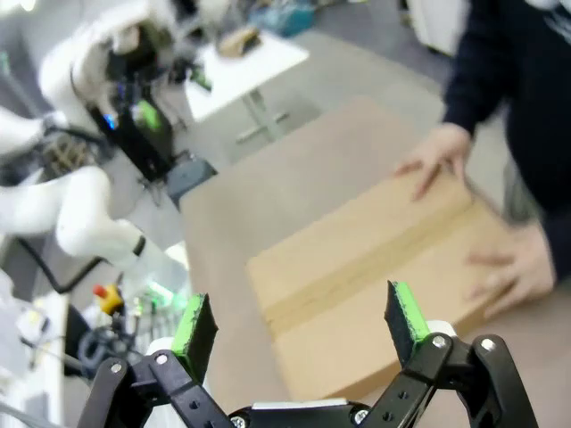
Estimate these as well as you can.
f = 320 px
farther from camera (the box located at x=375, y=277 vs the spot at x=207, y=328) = box located at x=375, y=277
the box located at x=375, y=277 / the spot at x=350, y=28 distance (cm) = 379.6
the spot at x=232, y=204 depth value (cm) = 77.7
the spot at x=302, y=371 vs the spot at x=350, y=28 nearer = spot at x=302, y=371
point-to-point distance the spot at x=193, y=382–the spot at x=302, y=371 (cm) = 30.7
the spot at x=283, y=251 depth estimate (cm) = 48.7
